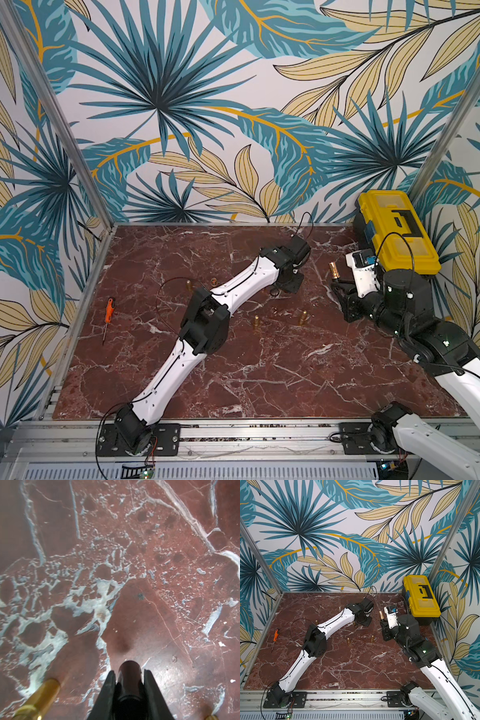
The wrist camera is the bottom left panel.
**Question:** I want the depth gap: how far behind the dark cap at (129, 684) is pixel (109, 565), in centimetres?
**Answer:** 5.5

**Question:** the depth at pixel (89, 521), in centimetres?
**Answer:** 13.3

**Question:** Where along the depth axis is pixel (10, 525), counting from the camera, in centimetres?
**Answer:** 13.4

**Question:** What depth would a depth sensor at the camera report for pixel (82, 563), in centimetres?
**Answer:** 13.5

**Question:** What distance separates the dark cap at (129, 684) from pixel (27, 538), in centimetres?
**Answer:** 14.8

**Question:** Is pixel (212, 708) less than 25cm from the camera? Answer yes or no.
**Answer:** Yes

